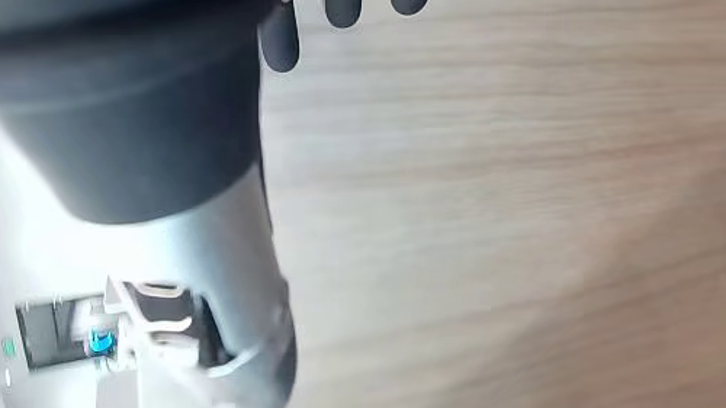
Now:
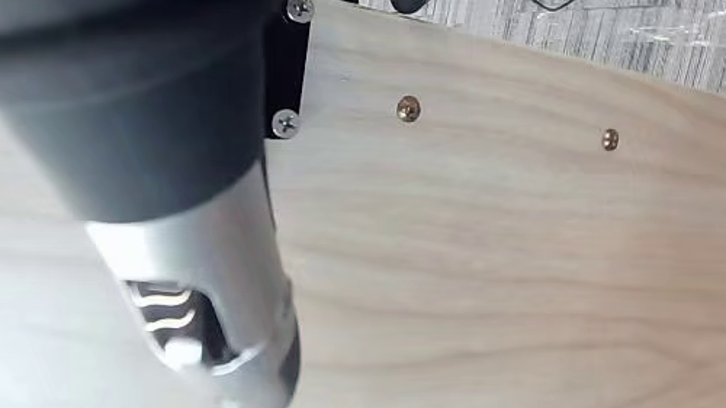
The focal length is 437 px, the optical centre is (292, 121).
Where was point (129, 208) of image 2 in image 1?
on the gripper
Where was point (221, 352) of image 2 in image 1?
on the gripper
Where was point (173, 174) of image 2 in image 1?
on the gripper
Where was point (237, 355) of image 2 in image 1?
on the gripper
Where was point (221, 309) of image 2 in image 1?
on the gripper
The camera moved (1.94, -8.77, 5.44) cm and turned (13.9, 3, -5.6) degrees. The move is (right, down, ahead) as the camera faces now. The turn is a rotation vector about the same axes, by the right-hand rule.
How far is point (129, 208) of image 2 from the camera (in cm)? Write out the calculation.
Match in image 1: it moves with the camera, so can't triangulate
Depth by eye: about 6.0 cm
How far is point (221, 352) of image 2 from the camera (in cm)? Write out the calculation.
Match in image 1: it moves with the camera, so can't triangulate
Depth by eye: about 7.8 cm
